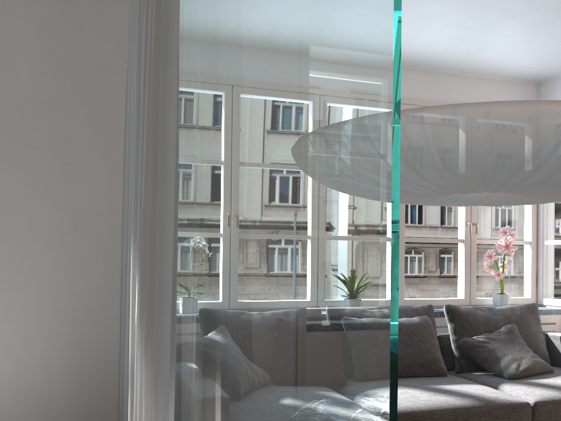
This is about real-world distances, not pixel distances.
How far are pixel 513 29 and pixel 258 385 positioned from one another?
12.7ft

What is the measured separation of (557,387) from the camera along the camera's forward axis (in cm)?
358

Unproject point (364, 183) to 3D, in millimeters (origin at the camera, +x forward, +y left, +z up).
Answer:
(635, -89, 28)

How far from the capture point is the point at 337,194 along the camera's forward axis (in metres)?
0.70

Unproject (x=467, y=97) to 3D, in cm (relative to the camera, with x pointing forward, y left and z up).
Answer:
(512, -159, 95)

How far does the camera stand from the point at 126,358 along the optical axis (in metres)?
2.31

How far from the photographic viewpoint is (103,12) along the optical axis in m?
3.33

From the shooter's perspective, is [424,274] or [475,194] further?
[424,274]

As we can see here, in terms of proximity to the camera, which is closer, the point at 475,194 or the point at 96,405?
the point at 475,194

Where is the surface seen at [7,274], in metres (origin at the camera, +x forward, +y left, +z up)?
(3.09, 1.39, -0.33)

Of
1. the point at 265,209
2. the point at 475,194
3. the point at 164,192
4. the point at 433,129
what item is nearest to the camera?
the point at 265,209

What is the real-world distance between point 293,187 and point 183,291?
3.50 feet

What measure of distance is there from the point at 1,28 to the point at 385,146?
3.12 m

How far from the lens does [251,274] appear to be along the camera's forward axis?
3.52 feet

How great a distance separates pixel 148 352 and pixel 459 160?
106 centimetres

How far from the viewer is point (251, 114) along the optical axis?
111 cm

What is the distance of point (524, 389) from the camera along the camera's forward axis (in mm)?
3538

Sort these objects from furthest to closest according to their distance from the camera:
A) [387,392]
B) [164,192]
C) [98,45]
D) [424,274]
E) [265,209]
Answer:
[424,274]
[98,45]
[164,192]
[265,209]
[387,392]

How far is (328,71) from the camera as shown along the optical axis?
0.75 meters

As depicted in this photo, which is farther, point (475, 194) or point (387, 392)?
point (475, 194)

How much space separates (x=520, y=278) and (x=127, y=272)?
5197cm

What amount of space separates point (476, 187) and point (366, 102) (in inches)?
58.3

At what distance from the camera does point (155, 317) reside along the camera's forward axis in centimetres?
156
